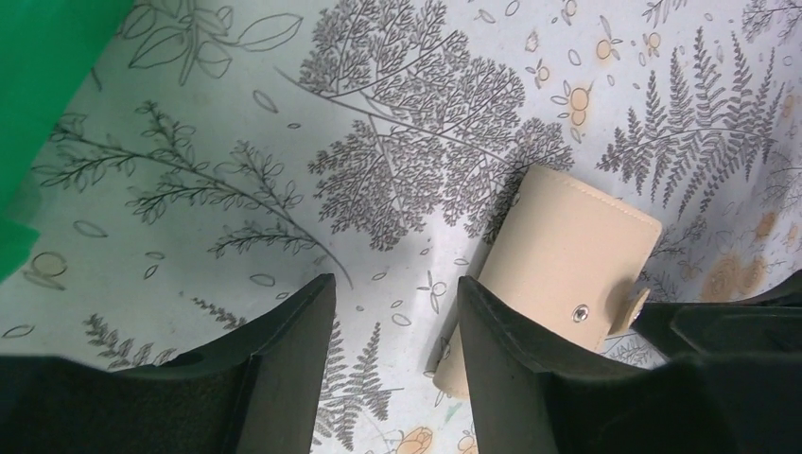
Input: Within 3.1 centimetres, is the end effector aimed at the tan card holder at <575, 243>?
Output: no
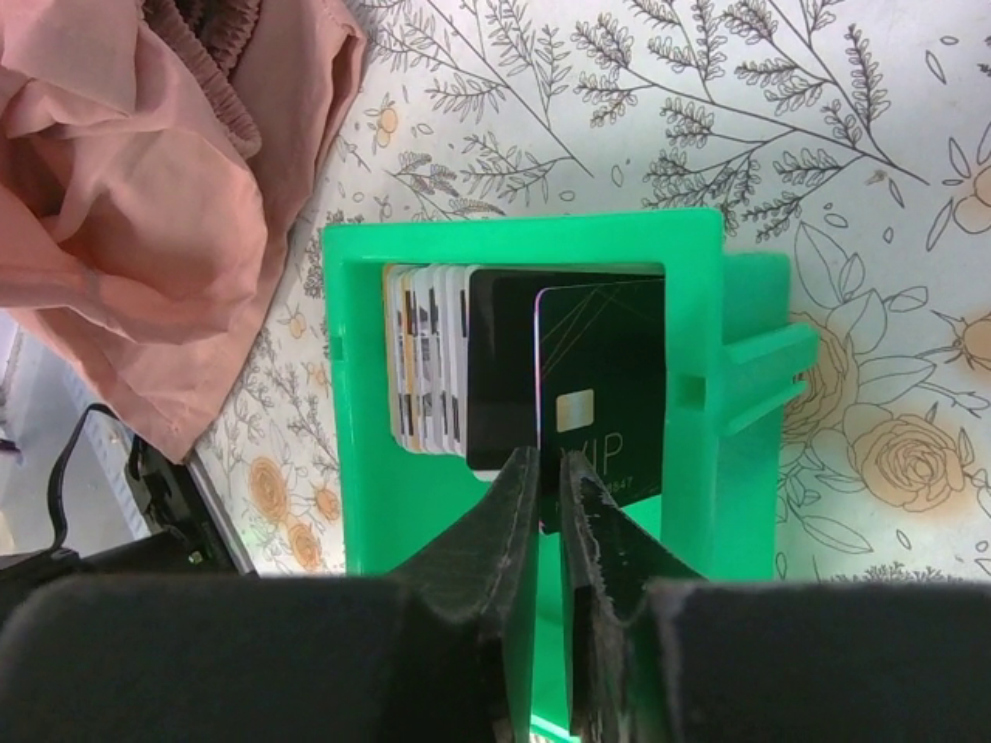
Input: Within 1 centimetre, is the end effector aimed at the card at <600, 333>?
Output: no
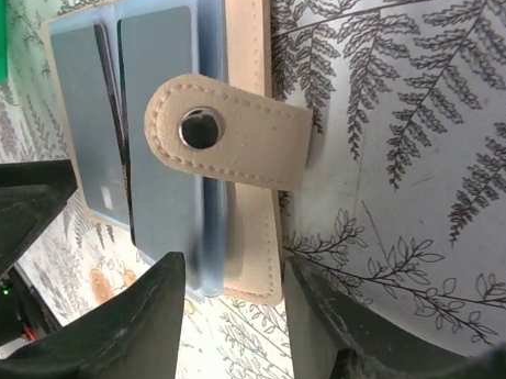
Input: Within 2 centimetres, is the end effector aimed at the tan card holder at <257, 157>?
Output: no
